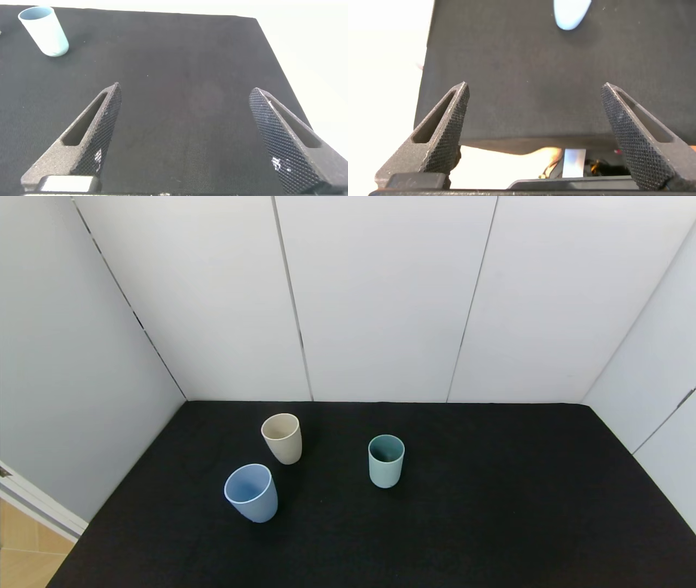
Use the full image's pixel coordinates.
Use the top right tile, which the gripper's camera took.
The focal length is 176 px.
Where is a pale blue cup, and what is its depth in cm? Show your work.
Pixel: (571, 13)
Endpoints: (554, 15), (584, 15)
Apparent size = 584 - 554 = 30 px
Physical size ≈ 6.1 cm
Depth = focal length × physical size / apparent size = 176 × 6.1 / 30 = 35.8 cm
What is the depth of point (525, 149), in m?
0.396
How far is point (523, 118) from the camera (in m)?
0.339
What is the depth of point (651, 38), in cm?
36.4
